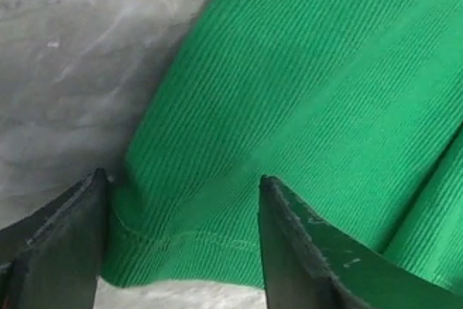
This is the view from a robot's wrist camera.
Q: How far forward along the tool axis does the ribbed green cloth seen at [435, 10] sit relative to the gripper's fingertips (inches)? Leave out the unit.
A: 1.7
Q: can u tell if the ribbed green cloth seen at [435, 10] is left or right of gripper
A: right
